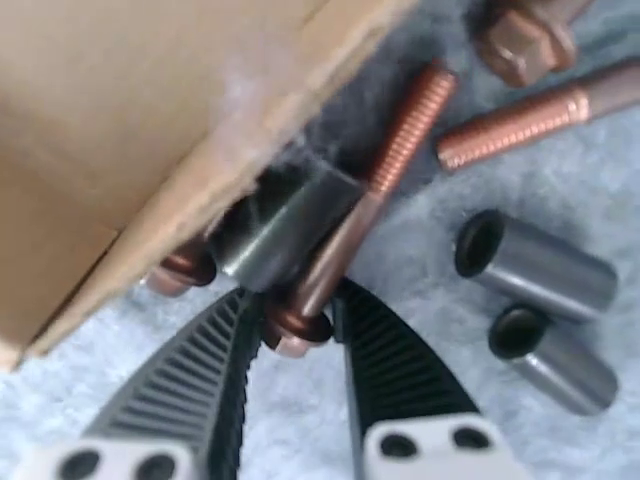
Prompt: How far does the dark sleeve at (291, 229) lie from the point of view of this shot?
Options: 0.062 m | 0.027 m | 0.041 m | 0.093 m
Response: 0.093 m

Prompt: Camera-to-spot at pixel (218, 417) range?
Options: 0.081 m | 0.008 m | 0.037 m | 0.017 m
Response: 0.081 m

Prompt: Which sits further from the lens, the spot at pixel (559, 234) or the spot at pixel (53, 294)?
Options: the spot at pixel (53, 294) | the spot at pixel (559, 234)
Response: the spot at pixel (559, 234)

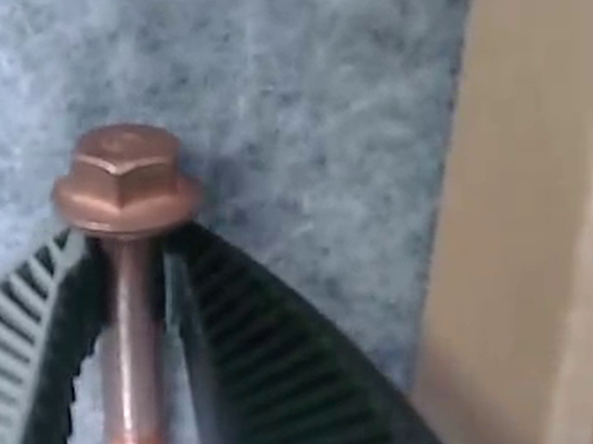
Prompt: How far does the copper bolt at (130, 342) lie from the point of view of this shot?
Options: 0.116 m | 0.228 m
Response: 0.116 m

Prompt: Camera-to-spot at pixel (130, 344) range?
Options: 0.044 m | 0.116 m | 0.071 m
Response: 0.116 m

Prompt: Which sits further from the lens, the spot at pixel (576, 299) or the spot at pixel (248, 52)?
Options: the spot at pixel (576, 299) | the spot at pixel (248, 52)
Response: the spot at pixel (248, 52)

